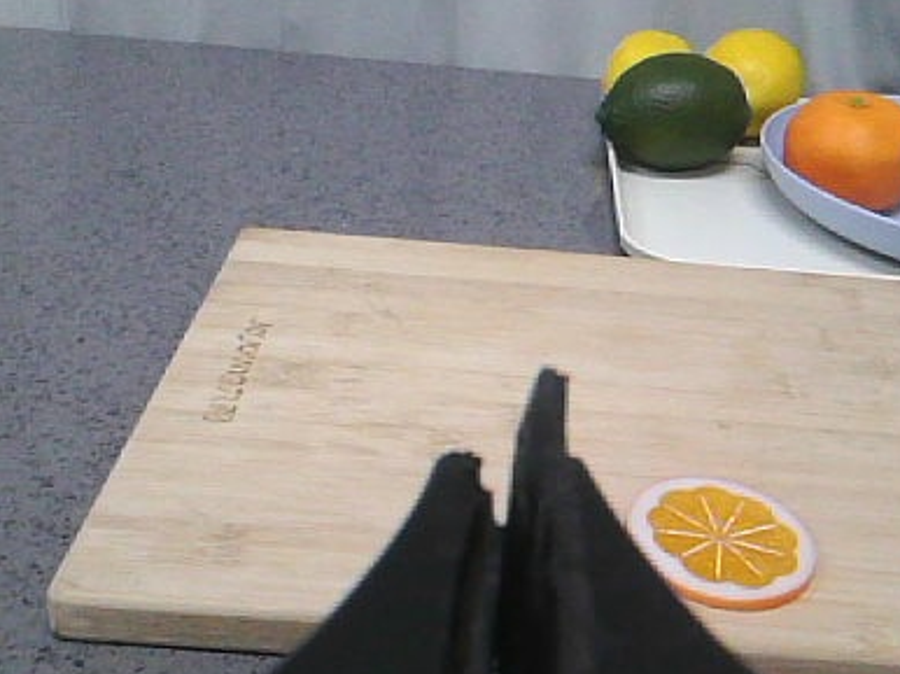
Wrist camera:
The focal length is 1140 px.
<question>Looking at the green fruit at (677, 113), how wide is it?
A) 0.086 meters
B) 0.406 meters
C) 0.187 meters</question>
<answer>A</answer>
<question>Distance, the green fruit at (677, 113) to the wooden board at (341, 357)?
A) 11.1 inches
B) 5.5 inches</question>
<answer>A</answer>
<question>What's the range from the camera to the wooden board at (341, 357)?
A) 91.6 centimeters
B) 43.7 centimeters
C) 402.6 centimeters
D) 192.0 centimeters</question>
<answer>B</answer>
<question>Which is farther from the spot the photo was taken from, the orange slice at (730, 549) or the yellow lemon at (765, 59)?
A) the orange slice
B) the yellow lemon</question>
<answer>B</answer>
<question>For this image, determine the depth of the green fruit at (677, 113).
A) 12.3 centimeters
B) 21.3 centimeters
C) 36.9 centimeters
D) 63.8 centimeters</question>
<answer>D</answer>
